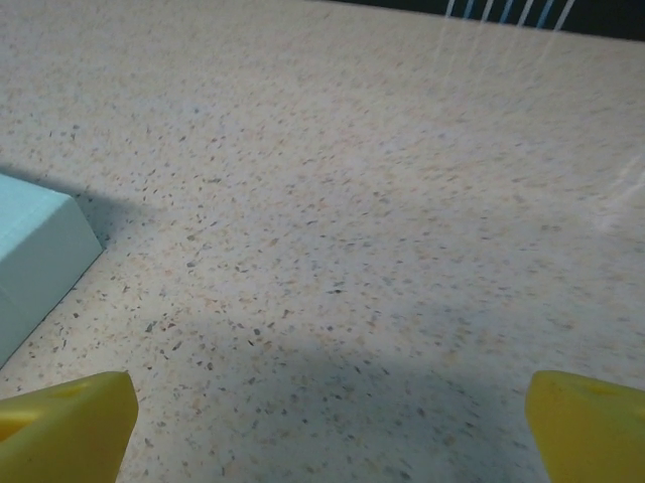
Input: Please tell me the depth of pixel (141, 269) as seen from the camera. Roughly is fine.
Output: 19 cm
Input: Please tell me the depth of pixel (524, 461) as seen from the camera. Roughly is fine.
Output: 15 cm
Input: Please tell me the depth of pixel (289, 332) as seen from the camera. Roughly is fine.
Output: 18 cm
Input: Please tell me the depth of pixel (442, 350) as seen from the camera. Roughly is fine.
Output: 18 cm
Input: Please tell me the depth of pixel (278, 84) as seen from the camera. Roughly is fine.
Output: 30 cm
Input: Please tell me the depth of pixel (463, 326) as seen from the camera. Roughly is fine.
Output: 19 cm
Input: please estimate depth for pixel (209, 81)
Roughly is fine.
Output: 30 cm
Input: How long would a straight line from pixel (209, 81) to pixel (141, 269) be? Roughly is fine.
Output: 17 cm
